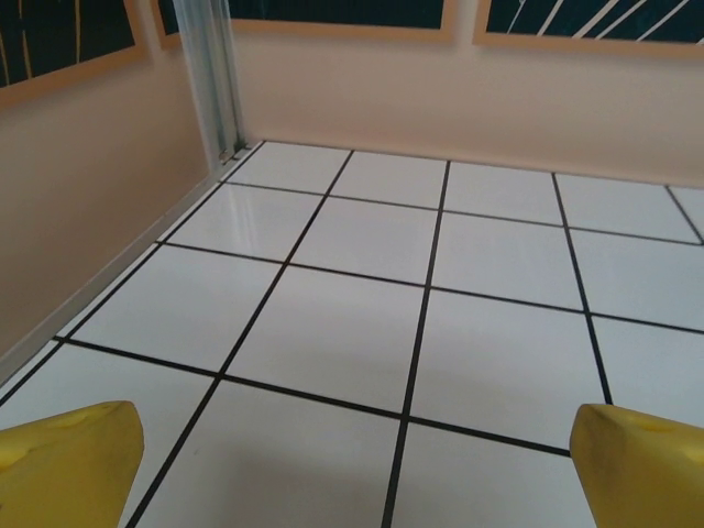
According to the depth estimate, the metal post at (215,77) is 0.470 metres from the camera.
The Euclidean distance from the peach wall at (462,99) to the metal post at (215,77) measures 0.265 metres.
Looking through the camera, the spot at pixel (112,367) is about 0.236 metres away.
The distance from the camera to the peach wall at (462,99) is 0.443 metres.
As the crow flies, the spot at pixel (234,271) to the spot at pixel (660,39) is 0.407 metres.
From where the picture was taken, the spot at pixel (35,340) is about 0.250 metres away.
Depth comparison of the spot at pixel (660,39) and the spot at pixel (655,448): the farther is the spot at pixel (660,39).
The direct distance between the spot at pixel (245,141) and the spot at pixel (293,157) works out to 0.111 metres.
